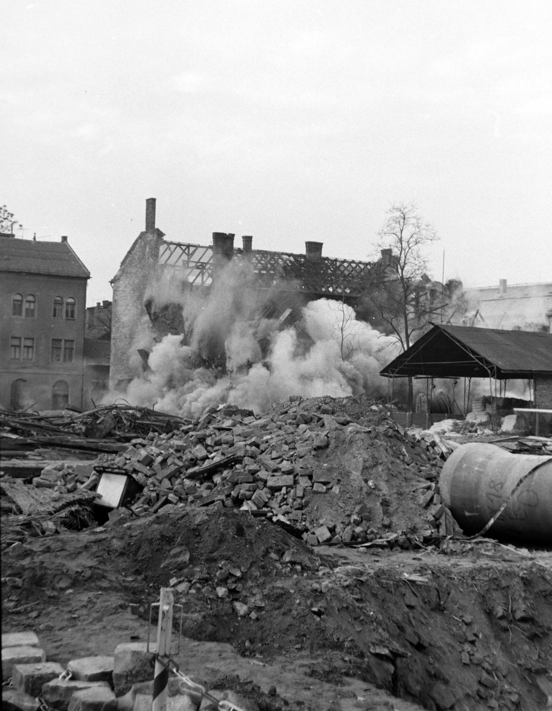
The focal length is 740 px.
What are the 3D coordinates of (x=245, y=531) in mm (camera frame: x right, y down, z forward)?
(-364, 2116, 8930)

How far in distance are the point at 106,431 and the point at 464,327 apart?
14049mm

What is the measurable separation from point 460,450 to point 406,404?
72.1 feet

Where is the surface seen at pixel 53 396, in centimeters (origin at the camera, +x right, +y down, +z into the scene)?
(-409, 76, 1364)

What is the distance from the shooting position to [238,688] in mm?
5613

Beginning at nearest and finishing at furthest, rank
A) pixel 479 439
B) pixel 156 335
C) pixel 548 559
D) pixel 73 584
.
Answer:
pixel 73 584 < pixel 548 559 < pixel 479 439 < pixel 156 335

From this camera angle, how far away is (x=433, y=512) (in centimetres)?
1247

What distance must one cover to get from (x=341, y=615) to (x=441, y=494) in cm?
572

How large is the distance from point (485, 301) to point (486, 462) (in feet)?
140

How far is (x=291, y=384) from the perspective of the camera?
33.8 meters

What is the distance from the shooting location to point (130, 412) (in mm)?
20047

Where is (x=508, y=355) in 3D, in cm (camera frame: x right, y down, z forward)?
(784, -1, 2508)

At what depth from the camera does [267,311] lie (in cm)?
3638

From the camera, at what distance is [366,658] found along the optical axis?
6992 mm

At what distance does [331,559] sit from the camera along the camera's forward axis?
9.70 metres

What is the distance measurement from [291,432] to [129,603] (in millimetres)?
7267

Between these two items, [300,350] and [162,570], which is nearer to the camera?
[162,570]

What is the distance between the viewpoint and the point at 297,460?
1323 cm

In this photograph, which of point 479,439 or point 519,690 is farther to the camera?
point 479,439

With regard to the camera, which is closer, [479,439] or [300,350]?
[479,439]

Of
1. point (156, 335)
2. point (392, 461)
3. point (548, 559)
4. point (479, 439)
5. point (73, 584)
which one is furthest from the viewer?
point (156, 335)

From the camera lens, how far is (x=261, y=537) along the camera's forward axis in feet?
29.3

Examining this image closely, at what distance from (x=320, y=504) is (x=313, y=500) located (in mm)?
134
